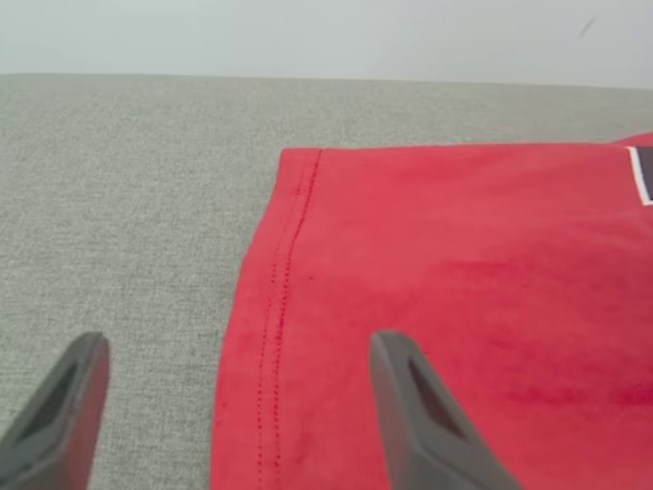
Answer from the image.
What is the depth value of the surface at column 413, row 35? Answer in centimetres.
roughly 63.0 centimetres
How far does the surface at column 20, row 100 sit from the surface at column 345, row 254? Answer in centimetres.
roughly 25.2 centimetres
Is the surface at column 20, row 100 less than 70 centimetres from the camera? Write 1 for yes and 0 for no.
1
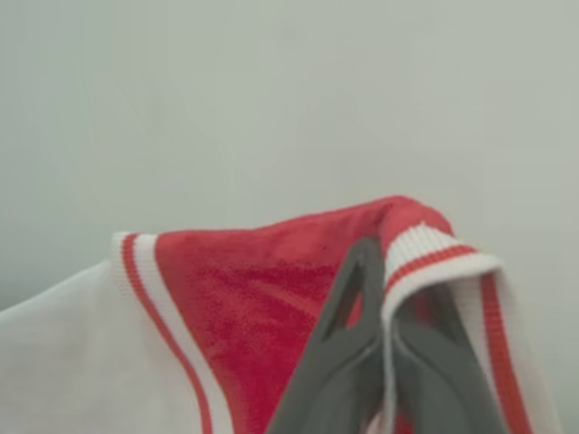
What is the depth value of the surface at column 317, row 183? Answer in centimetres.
roughly 50.0 centimetres
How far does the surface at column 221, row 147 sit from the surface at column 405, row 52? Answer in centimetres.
roughly 19.7 centimetres
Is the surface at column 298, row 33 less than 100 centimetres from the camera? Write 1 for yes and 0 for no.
1
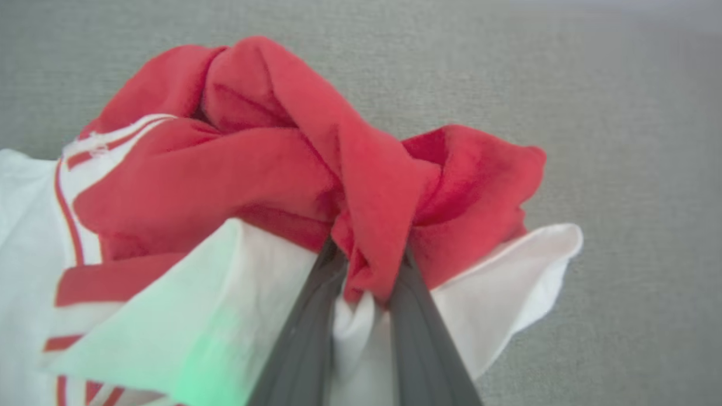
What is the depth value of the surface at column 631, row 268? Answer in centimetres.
roughly 16.3 centimetres
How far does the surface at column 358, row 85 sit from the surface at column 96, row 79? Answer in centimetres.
roughly 15.8 centimetres
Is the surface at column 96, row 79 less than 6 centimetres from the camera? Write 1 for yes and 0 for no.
0
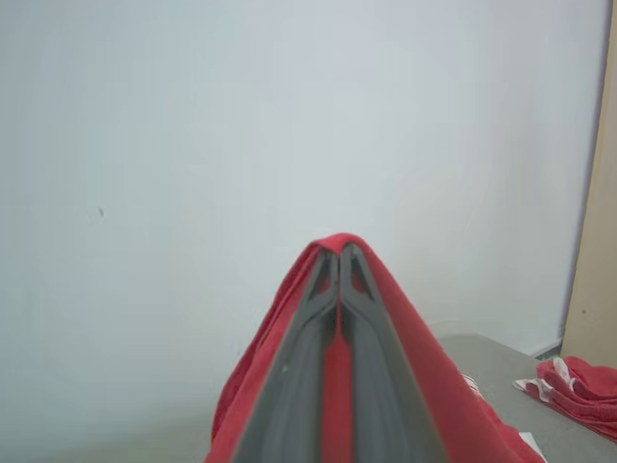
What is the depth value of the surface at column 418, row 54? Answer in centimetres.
roughly 68.0 centimetres
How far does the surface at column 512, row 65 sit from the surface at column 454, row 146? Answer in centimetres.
roughly 31.1 centimetres
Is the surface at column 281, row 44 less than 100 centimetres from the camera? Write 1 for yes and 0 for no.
1
